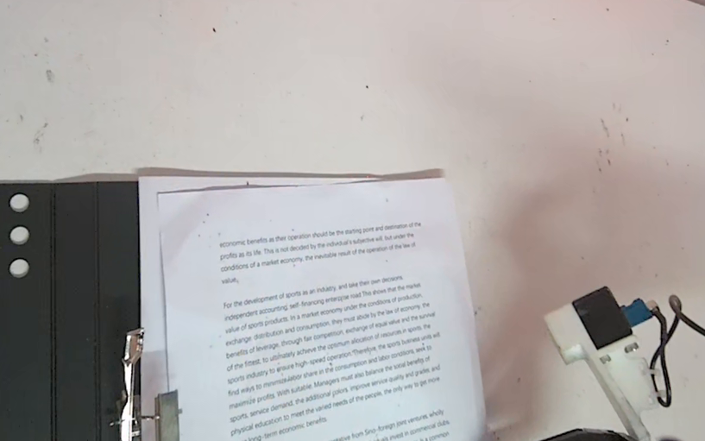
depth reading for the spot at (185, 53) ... 33.5cm
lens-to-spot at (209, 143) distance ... 34.0cm
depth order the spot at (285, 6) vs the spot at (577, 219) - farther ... the spot at (577, 219)
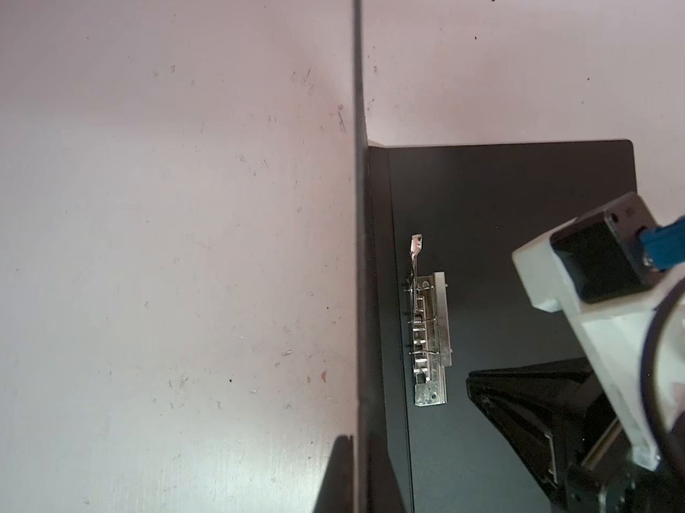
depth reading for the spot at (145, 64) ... 28.5cm
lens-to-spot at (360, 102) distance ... 30.3cm
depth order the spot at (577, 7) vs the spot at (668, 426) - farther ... the spot at (577, 7)
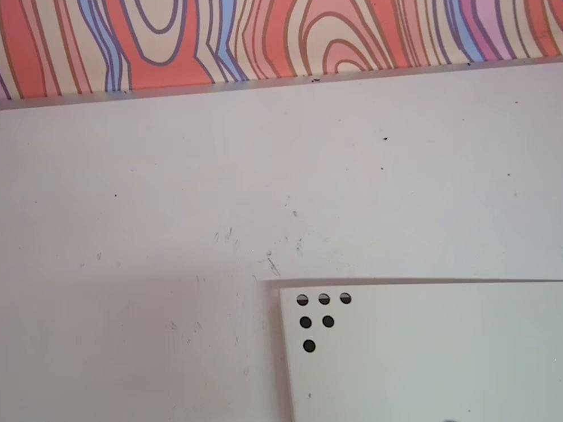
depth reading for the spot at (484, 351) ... 26.6cm
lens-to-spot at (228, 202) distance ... 32.7cm
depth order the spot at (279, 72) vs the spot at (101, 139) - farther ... the spot at (279, 72)
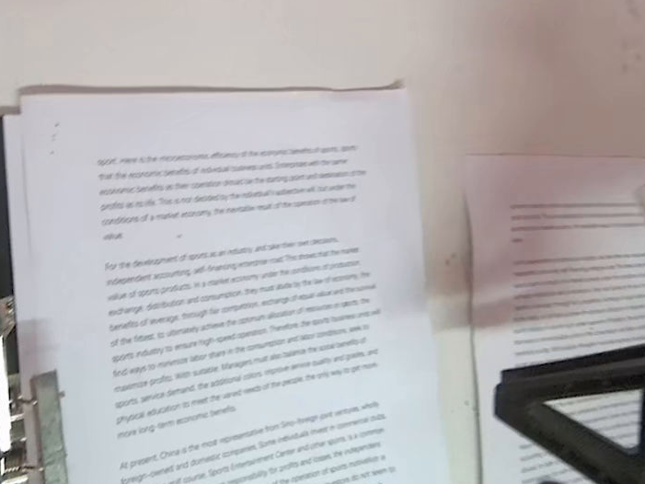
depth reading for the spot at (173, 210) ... 28.8cm
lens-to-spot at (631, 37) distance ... 46.5cm
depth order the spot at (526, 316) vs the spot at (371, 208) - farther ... the spot at (526, 316)
